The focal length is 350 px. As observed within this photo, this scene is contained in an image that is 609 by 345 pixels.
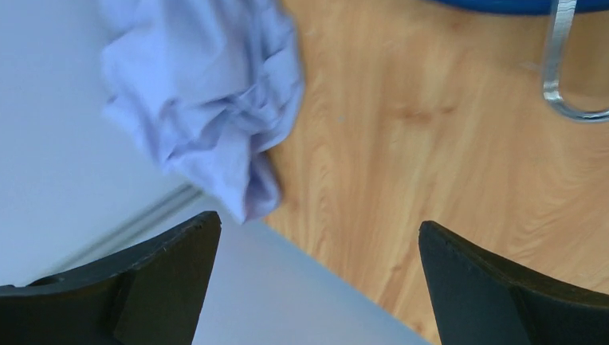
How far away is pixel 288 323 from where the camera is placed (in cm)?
50.8

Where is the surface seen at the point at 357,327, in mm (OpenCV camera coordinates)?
(77, 225, 491)

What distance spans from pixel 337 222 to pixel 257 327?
0.209 meters

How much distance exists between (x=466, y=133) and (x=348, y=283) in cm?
33.4

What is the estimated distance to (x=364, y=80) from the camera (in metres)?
0.296

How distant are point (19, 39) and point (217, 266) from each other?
39.9cm

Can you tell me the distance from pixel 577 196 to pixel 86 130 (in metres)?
0.583

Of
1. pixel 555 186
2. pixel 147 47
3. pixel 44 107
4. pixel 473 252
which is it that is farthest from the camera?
pixel 44 107

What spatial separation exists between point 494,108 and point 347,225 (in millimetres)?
245

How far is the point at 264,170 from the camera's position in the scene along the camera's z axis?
458 millimetres

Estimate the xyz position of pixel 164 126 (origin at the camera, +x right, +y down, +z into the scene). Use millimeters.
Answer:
(-153, -50, 384)

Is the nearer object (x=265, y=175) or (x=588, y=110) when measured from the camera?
(x=588, y=110)

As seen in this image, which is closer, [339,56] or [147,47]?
[339,56]

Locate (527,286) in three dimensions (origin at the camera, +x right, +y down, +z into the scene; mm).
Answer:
(51, 26, 75)

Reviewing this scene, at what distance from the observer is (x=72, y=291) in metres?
0.065

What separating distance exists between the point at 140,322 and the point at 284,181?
39.7 cm

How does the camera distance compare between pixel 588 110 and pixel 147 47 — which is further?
pixel 147 47

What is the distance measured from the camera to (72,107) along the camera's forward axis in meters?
0.483

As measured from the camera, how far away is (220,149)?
377mm

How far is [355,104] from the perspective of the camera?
12.51 inches

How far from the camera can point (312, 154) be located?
1.328ft

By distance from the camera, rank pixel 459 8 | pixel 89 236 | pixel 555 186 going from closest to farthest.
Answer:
1. pixel 459 8
2. pixel 555 186
3. pixel 89 236

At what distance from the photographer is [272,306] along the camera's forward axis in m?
0.528
